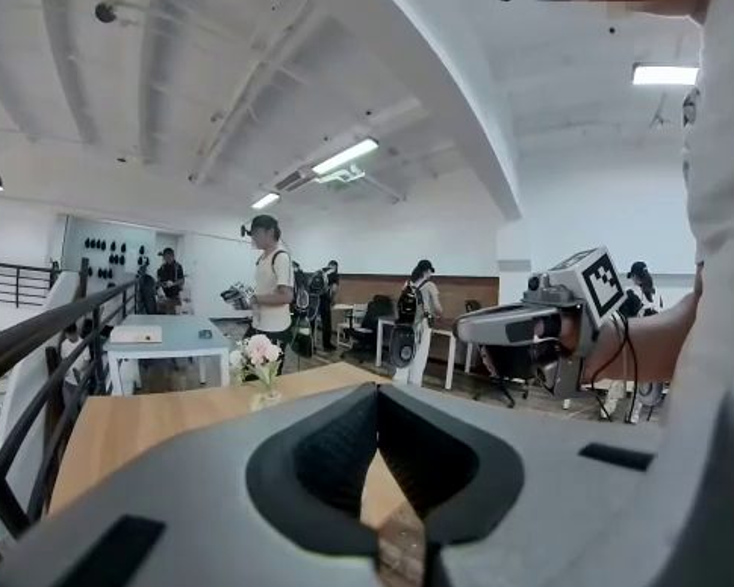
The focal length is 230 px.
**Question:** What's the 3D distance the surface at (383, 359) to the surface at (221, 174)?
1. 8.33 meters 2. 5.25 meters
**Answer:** 2

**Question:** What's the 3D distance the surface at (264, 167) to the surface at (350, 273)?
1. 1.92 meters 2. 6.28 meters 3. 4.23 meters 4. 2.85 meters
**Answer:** 4

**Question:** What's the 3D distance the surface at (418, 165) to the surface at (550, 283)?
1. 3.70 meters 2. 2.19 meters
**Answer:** 1

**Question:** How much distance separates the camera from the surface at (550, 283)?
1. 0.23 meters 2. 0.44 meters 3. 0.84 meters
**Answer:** 1

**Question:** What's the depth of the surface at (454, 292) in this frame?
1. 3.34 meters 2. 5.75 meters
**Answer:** 1

